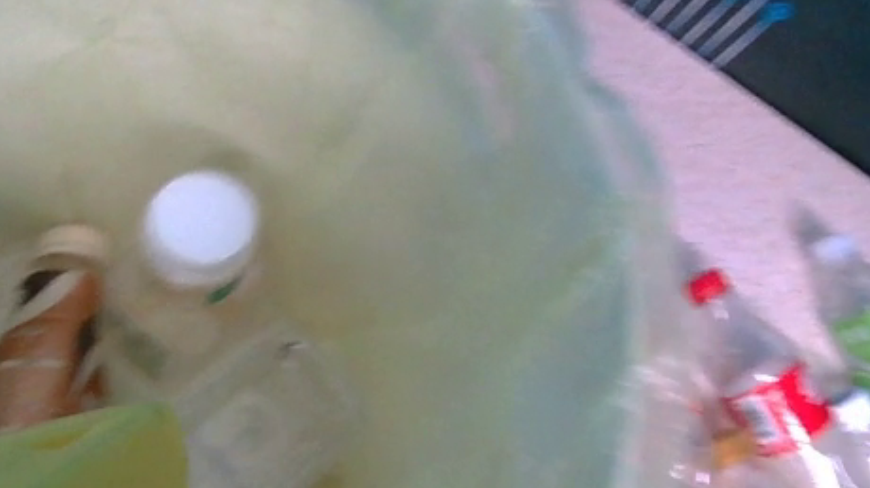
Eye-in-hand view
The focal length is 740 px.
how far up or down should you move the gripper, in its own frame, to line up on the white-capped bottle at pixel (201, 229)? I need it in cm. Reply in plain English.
The up/down offset of the white-capped bottle at pixel (201, 229) from the tool axis, in the gripper's frame, is 6.9 centimetres down.
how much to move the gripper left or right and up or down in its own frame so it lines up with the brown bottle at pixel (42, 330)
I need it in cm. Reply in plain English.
The alignment correction needed for the brown bottle at pixel (42, 330) in the end effector's frame is 23.2 centimetres left and 14.7 centimetres down.
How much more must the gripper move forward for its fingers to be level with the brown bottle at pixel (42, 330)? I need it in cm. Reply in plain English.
Depth-wise, along the approach, the brown bottle at pixel (42, 330) lies in front of the fingers by 19.8 centimetres.
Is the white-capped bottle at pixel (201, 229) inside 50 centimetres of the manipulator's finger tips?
yes
